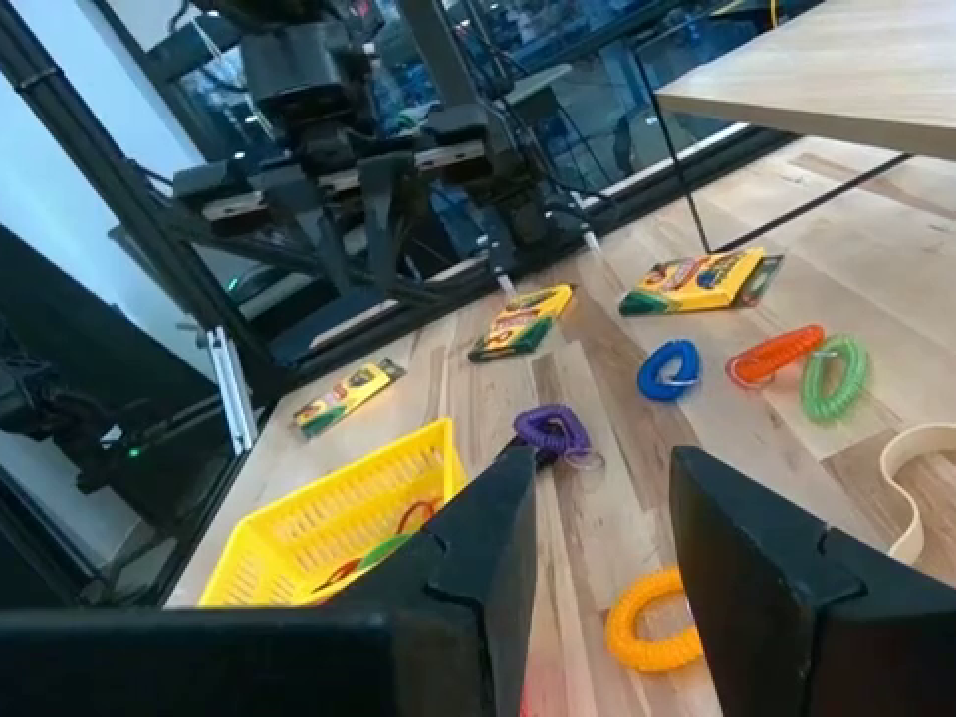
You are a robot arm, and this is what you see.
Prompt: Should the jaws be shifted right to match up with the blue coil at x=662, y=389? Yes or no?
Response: Yes.

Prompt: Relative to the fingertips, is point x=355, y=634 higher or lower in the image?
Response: Lower.

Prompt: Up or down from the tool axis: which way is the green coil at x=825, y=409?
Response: down

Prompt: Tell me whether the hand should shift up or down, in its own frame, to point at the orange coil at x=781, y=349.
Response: down

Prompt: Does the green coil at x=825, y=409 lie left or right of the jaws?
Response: right

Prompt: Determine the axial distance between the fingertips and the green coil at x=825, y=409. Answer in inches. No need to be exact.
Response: 8

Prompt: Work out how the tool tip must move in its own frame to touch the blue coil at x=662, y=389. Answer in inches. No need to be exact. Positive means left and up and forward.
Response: [-2, -4, 11]

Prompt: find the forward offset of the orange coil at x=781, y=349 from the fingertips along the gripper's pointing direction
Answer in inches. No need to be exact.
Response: 10

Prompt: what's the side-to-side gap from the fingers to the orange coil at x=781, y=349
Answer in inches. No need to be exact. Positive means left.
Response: -5

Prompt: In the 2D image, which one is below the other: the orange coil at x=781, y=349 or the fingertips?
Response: The fingertips.

